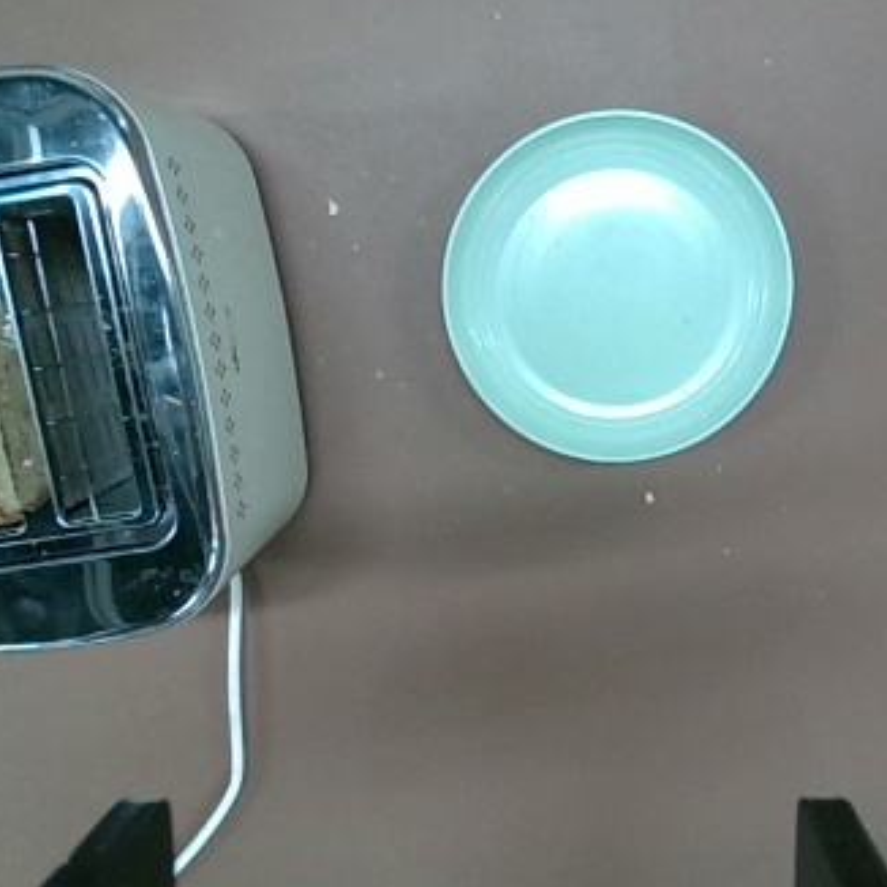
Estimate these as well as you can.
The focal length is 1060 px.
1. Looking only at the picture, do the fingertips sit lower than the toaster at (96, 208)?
Yes.
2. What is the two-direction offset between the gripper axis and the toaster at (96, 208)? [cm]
It's 18.1 centimetres to the left and 12.7 centimetres up in the gripper's frame.
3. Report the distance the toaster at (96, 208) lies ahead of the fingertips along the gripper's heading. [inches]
Estimated 11.1 inches.
